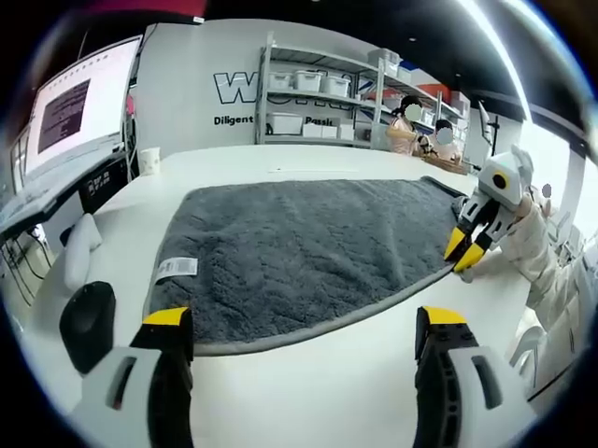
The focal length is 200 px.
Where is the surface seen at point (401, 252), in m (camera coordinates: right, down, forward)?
(0.125, 0.036, 0.226)

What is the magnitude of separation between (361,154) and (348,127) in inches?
74.08

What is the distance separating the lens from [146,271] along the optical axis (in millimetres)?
161

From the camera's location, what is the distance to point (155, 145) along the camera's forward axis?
75.75 inches

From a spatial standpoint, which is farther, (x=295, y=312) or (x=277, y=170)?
(x=277, y=170)

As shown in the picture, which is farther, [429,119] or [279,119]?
[429,119]

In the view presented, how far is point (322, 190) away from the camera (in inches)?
15.38

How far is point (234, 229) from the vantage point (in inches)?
9.64

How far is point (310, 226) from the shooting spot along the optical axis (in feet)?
0.877

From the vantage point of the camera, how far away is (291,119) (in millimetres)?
2177

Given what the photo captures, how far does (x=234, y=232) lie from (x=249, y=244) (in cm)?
3.2

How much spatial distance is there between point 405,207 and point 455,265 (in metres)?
0.176

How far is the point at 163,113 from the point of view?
178.0 cm

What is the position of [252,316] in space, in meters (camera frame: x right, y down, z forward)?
(-0.039, 0.073, 0.139)

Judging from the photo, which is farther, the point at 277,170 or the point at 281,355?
the point at 277,170

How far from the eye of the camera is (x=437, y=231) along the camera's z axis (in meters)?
0.278

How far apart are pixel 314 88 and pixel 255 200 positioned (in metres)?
2.143

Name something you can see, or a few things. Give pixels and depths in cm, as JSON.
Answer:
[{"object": "white table", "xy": [308, 392], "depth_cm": 9.2}]
